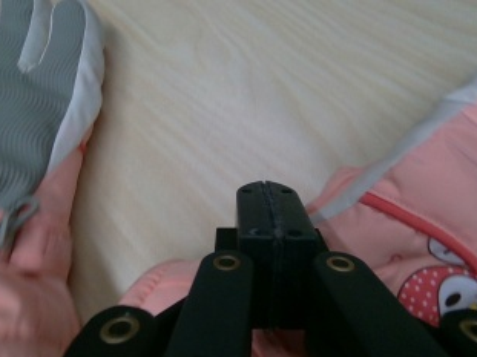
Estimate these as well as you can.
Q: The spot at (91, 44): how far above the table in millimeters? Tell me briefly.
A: It's 23 millimetres up.
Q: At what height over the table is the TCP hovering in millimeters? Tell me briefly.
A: The drop is 34 millimetres.
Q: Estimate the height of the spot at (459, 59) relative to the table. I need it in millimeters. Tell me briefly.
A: Its height is 0 millimetres.
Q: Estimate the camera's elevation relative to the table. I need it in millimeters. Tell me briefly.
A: The camera is at 142 millimetres.
